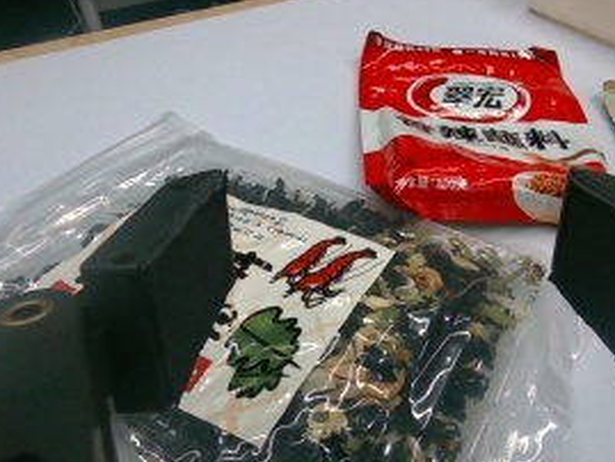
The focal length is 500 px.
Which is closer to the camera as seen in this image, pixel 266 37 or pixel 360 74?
pixel 360 74

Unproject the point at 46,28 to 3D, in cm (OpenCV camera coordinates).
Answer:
(-94.7, -74.3, 191.6)

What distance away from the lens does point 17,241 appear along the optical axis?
24.5 cm

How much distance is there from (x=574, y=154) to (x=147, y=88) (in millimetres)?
296

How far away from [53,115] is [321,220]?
22.1 centimetres

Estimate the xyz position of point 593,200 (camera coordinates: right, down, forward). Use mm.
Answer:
(55, -6, 89)

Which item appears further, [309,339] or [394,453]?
[309,339]

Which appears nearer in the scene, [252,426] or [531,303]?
[252,426]

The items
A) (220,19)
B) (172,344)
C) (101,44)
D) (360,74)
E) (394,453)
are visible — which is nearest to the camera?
(172,344)

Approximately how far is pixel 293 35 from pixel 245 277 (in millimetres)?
304

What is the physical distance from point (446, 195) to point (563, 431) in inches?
4.53

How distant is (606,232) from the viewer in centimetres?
8.6

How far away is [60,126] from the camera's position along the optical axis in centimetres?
33.7

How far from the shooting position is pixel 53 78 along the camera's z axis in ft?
1.27

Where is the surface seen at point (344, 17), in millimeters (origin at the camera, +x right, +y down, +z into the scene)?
(36, -204, 468)

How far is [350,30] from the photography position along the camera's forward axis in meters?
0.44

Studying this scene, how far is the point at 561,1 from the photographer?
0.42 meters

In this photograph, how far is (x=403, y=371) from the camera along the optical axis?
169 millimetres

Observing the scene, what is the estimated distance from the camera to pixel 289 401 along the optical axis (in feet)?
0.53

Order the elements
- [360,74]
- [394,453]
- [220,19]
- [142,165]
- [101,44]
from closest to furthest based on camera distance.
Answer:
[394,453], [142,165], [360,74], [101,44], [220,19]

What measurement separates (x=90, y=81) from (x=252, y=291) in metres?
0.27

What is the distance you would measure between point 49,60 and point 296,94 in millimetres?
206

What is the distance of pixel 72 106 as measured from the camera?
0.36m
